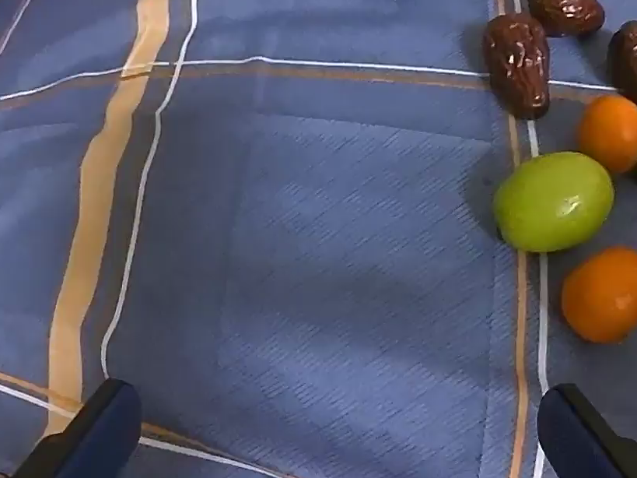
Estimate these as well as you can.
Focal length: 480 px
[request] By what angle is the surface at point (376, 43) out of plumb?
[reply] 90 degrees
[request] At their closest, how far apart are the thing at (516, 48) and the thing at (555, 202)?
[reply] 0.036 metres
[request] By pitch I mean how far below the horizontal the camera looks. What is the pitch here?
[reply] 67 degrees
